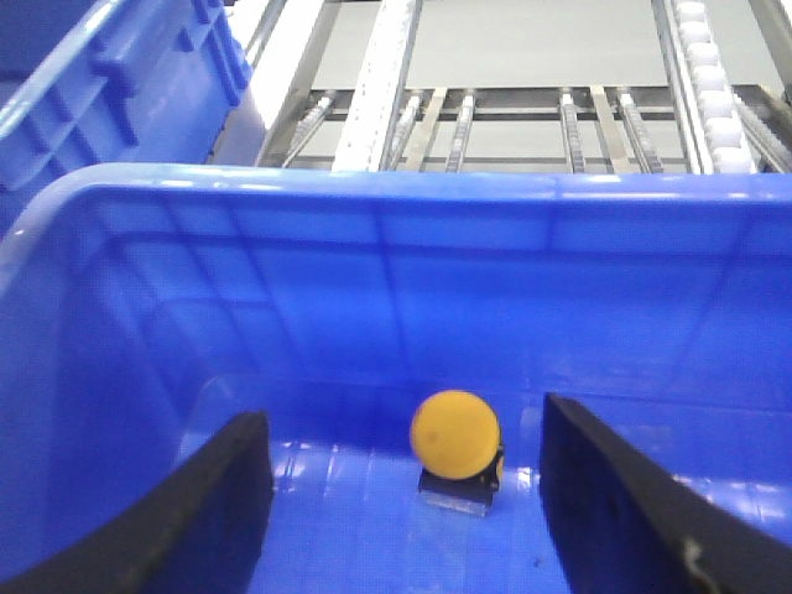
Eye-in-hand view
> Given the gripper's current pointing direction, how far ahead of the fingertips is the yellow cap located at (454, 432)? No need to be exact.
13 cm
> What is the lateral distance, with direction, from the gripper tips to the yellow cap located at (454, 432)? No need to be exact.
right: 2 cm
